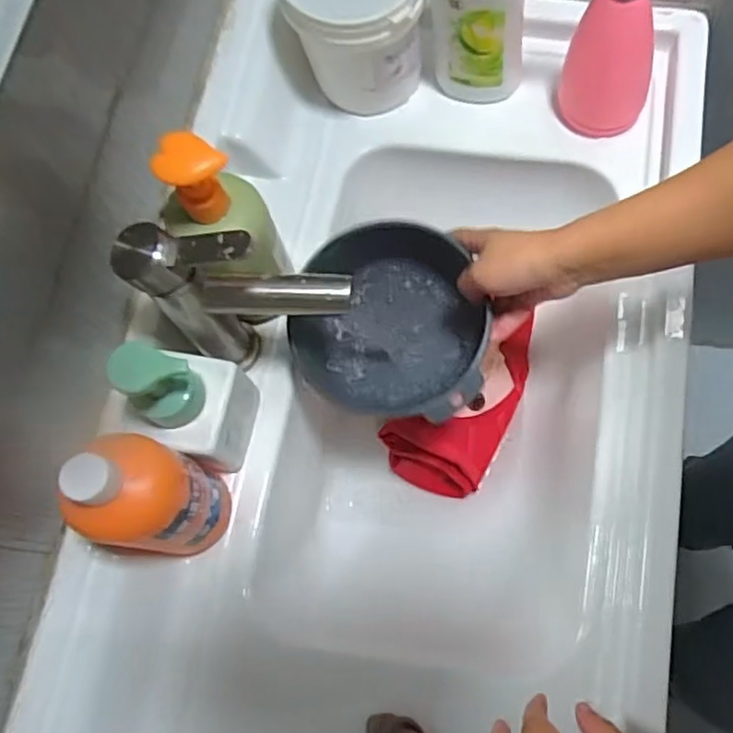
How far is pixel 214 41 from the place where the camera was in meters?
0.662

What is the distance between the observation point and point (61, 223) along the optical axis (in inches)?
19.70

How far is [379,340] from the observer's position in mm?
612

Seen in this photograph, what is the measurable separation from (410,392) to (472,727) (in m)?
0.277

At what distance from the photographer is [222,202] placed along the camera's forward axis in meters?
0.493

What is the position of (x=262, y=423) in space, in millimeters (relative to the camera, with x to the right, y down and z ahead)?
(-84, 52, 593)

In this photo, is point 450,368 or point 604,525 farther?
point 450,368

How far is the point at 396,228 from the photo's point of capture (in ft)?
1.846

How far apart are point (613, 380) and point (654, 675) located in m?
0.243

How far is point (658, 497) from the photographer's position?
0.523m

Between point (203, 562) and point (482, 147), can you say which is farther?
point (482, 147)

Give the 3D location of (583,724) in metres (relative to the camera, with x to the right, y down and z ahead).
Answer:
(0.135, 0.224, 0.379)

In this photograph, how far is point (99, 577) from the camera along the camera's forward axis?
1.712 ft

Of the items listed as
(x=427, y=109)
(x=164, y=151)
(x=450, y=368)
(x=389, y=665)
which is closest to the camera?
(x=164, y=151)

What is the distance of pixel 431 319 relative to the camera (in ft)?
1.993

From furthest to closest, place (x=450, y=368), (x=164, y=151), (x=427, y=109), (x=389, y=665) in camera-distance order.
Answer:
(x=427, y=109)
(x=450, y=368)
(x=389, y=665)
(x=164, y=151)

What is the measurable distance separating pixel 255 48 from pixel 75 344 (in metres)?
0.335

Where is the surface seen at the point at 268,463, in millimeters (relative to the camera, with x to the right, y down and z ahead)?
(-79, 87, 592)

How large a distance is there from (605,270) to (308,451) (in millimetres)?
351

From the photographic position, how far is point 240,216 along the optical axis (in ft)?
1.709

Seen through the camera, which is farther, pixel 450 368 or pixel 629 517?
pixel 450 368

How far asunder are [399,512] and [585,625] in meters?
0.233

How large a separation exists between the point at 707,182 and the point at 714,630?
60.3 cm
